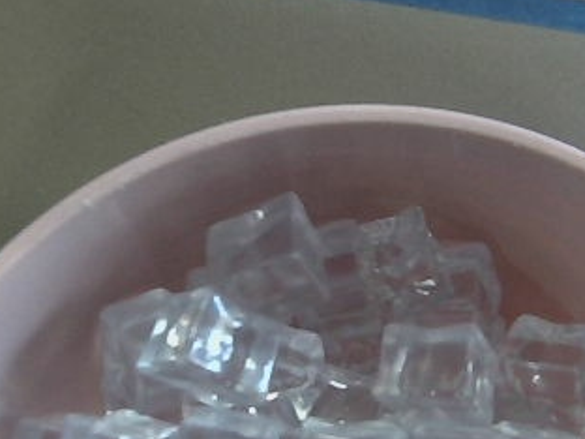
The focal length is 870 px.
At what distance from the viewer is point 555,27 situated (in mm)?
272

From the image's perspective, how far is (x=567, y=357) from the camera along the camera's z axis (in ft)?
0.712

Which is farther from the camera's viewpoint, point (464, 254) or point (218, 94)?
point (218, 94)

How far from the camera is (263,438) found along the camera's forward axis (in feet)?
0.657

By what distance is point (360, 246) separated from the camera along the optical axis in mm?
216

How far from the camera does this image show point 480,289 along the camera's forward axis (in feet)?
0.723

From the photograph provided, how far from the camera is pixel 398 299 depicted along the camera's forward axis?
0.705ft

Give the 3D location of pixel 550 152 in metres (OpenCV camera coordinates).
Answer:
(0.049, -0.013, 0.167)

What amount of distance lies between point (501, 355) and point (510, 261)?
0.078 feet

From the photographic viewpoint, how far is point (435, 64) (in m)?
0.268

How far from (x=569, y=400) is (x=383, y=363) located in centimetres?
4.7

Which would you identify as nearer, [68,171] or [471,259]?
[471,259]

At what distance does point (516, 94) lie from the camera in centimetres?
27.0

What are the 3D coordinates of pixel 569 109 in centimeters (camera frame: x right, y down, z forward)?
(8.5, -3.3, 27.1)

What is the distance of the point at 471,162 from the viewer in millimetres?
180

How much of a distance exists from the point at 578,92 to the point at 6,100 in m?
0.173

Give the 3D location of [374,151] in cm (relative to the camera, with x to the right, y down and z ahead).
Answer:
(1.7, -1.4, 18.0)

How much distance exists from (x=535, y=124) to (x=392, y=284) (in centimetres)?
8.6

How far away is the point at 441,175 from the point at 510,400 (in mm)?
63

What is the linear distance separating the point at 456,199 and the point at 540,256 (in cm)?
2.7
